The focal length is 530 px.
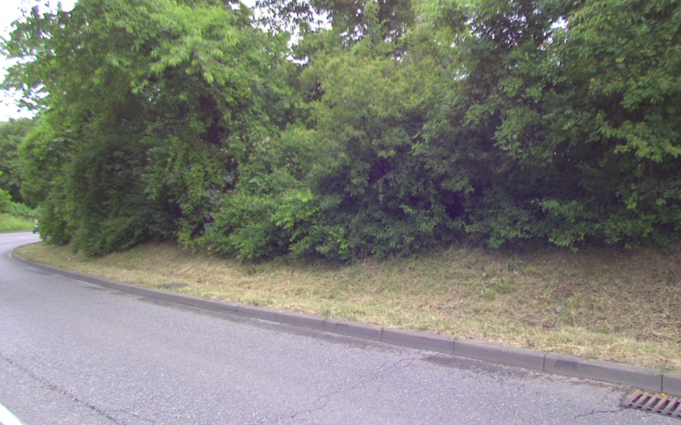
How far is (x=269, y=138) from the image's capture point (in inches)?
518

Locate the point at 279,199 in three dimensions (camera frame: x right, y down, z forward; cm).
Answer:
(-129, -27, 1143)

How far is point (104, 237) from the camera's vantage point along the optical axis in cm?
1896

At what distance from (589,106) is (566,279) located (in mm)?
2217

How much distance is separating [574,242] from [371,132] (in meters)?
3.59

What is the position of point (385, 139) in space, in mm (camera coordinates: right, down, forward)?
(729, -1132, 8520)

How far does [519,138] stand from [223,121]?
314 inches

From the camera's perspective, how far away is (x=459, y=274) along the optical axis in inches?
321

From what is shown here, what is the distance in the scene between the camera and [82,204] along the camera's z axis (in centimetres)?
2297

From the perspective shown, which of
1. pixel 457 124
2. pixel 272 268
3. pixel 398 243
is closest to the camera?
pixel 457 124

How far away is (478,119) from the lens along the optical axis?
25.8 ft

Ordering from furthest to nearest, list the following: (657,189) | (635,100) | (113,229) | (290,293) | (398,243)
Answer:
1. (113,229)
2. (290,293)
3. (398,243)
4. (657,189)
5. (635,100)

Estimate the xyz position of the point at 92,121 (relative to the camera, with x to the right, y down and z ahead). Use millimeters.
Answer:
(-8802, -3173, 19607)

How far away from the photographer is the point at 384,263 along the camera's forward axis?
9.48 m

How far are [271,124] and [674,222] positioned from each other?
400 inches

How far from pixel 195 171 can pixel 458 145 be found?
23.1 ft

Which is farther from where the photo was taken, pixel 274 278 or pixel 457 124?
pixel 274 278

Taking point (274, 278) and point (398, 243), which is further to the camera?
point (274, 278)

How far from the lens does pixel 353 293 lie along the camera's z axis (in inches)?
351

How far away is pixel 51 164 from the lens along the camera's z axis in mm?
21047

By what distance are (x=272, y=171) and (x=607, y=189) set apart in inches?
314

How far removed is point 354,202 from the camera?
10999 millimetres

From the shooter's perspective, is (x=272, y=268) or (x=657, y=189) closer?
(x=657, y=189)
